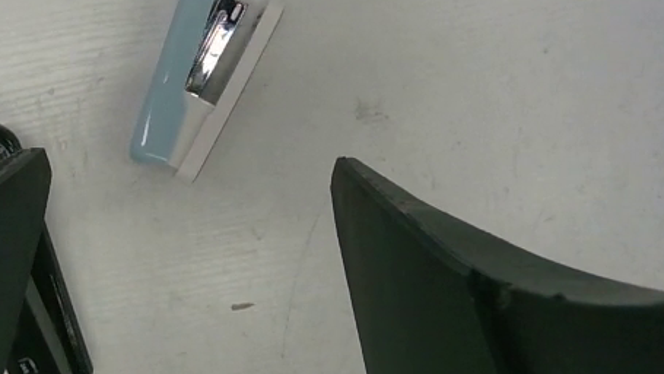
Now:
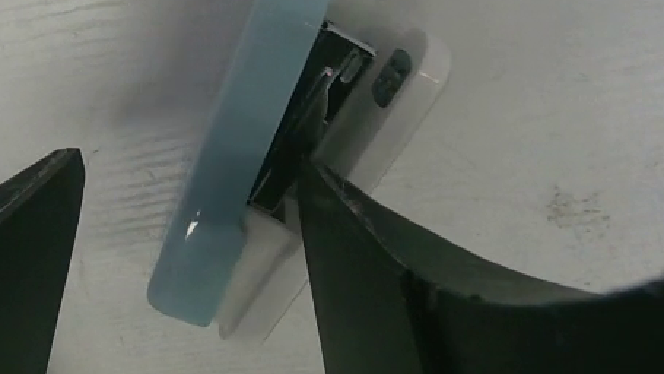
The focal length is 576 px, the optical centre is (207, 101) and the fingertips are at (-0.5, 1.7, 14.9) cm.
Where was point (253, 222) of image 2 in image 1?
[190, 97]
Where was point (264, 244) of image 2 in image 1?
[196, 111]
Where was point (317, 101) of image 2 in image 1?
[216, 32]
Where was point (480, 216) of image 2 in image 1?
[319, 117]
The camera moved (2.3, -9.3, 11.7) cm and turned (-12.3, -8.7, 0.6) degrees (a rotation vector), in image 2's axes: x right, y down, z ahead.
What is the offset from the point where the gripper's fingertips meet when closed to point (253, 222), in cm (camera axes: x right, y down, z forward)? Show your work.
Same point in image 1: (190, 97)
Lens distortion: small
Without the rotation = (190, 97) rotated by (12.3, 8.7, -0.6) degrees = (278, -30)
Disparity in y = -30 - 222 = -252 px
Pixels from centre = -30 - 101 = -131 px
Depth = (focal length × move down - pixels from centre × move ahead) / disparity = (576 × (-9.3) - (-131) × 11.7) / (-252) = (-5356.8 - (-1532.7)) / (-252) = -3824.1 / (-252) = 15.2 cm
Right of the camera = (x - centre x) × depth / focal length = (253 - 207) × 15.2 / 576 = 1.2 cm
Down from the camera = (y - centre y) × depth / focal length = (222 - 101) × 15.2 / 576 = 3.2 cm
From the fingertips = (right, down, depth) - fingertips = (1.2, 3.2, 15.2) - (-0.5, 1.7, 14.9) = (1.7, 1.5, 0.3) cm
Between the fingers? maybe
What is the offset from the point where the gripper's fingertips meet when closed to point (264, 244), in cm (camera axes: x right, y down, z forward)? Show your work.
Same point in image 1: (196, 111)
Lens distortion: small
Without the rotation = (196, 111) rotated by (12.3, 8.7, -0.6) degrees = (284, -15)
Disparity in y = -15 - 244 = -259 px
Pixels from centre = -15 - 101 = -116 px
Depth = (focal length × move down - pixels from centre × move ahead) / disparity = (576 × (-9.3) - (-116) × 11.7) / (-259) = (-5356.8 - (-1357.2)) / (-259) = -3999.6 / (-259) = 15.4 cm
Right of the camera = (x - centre x) × depth / focal length = (264 - 207) × 15.4 / 576 = 1.5 cm
Down from the camera = (y - centre y) × depth / focal length = (244 - 101) × 15.4 / 576 = 3.8 cm
From the fingertips = (right, down, depth) - fingertips = (1.5, 3.8, 15.4) - (-0.5, 1.7, 14.9) = (2.0, 2.1, 0.5) cm
Between the fingers? maybe
